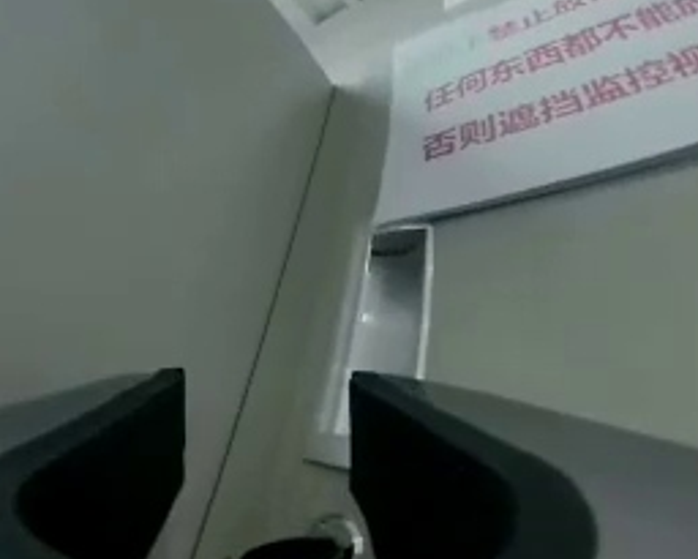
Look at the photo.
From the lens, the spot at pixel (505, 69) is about 19.1 cm away.
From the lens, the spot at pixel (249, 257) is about 20.4 cm away.
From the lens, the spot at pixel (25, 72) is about 10.4 cm away.
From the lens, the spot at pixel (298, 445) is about 16.2 cm away.
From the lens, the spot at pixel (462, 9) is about 23.7 cm away.
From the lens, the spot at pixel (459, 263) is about 16.2 cm away.
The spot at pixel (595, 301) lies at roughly 12.7 cm from the camera.
